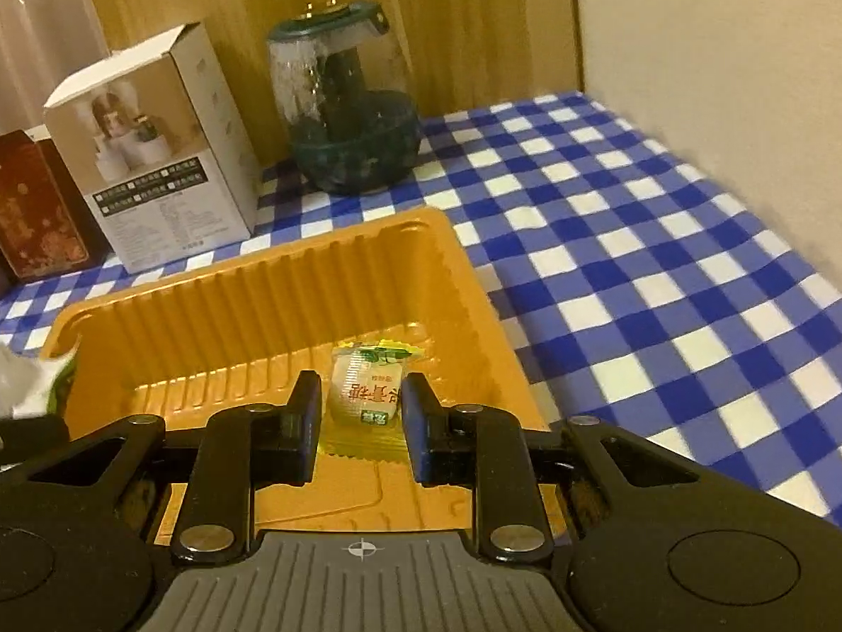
What's the camera's distance to the jar @ column 345, row 102?
Approx. 0.425 metres.
Is the jar @ column 345, row 102's width under 0.05 metres?
No.
How far away from the viewer does the orange tray sit?
Approx. 0.334 metres.
